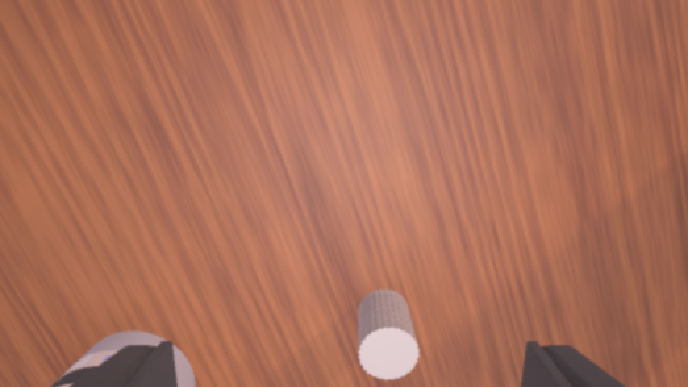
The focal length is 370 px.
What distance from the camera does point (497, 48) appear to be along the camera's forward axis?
0.502 feet

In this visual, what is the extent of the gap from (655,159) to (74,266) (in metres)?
0.274

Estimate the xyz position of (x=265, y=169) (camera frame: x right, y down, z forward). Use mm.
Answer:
(-35, -11, 169)

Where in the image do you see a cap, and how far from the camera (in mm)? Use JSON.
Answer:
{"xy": [386, 335], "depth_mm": 152}

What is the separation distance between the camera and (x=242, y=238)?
178mm

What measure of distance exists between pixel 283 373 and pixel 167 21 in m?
0.173

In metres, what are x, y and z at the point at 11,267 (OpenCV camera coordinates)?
(-0.158, 0.035, 0.185)

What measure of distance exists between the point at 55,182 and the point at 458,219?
0.603 ft

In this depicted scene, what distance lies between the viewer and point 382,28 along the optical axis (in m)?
0.153

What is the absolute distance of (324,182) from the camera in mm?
170

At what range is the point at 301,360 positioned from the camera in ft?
0.634

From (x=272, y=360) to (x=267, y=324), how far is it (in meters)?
0.021

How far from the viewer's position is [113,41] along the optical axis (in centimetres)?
15.8

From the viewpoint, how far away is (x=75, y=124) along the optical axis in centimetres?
16.7

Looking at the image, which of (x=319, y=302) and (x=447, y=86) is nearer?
(x=447, y=86)

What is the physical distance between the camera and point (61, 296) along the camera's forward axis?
18.8 centimetres

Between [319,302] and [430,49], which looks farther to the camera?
[319,302]
